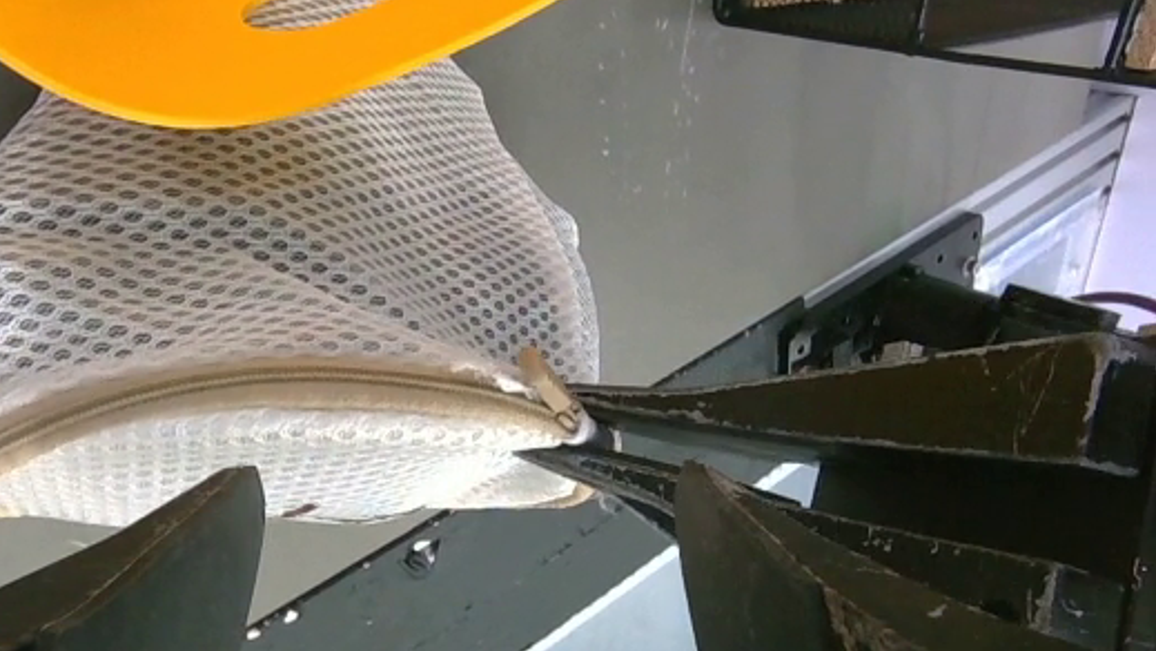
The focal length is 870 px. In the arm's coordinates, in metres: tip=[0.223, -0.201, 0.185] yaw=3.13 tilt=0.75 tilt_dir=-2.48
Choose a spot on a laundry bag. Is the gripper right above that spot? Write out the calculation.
Laundry bag: pixel (337, 297)
Spot straight below the gripper: (358, 409)
Offset right in the image ≈ 0.008 m (measured parallel to the ground, though from here the point appears left of the landing spot)
Offset up in the image ≈ 0.016 m
Image right, in the arm's axes = (cos(yaw), sin(yaw)) = (cos(3.13), sin(3.13)) = (-1.000, 0.012)
Image up, in the arm's axes = (-sin(yaw), cos(yaw)) = (-0.012, -1.000)
Move = offset right * image right + offset up * image up = 0.008 * (-1.000, 0.012) + 0.016 * (-0.012, -1.000) = (-0.008, -0.016) m
Goal = tip + move = (0.223, -0.201) + (-0.008, -0.016) = (0.215, -0.217) m
Length of the move = sqrt((-0.008)^2 + (-0.016)^2) = 0.018 m
Lined up (within 0.02 m)? 0.018 < 0.02, so yes
